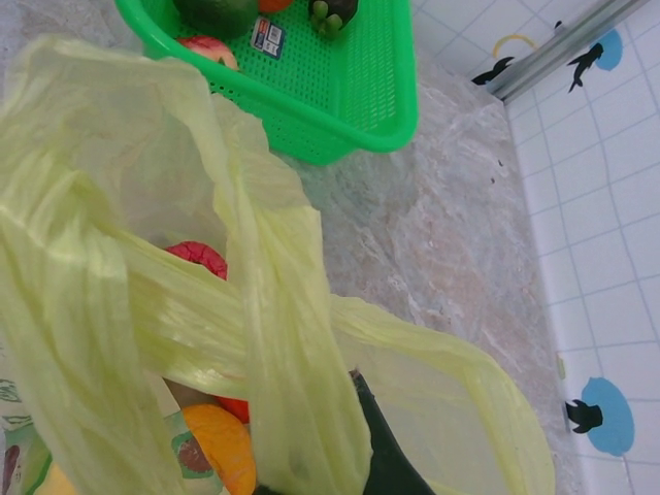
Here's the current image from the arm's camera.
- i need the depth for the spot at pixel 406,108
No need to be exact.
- It's about 386 mm away.
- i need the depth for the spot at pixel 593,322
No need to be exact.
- It's about 540 mm away.
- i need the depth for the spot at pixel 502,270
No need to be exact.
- It's about 540 mm away.
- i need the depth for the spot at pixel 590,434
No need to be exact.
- It's about 508 mm away.
